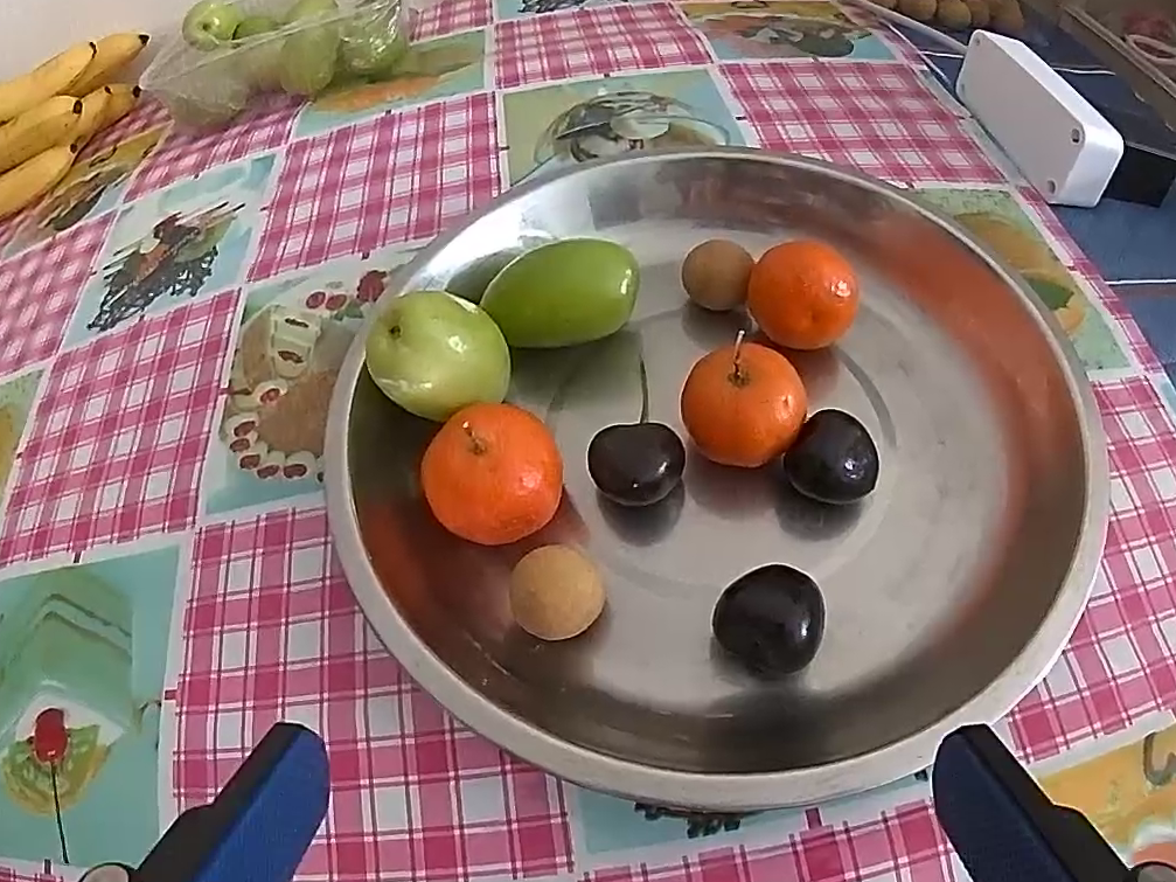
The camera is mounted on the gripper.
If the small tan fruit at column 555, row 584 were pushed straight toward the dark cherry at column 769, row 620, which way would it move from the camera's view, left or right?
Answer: Right.
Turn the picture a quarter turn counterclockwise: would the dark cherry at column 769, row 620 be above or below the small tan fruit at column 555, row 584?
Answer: Above.
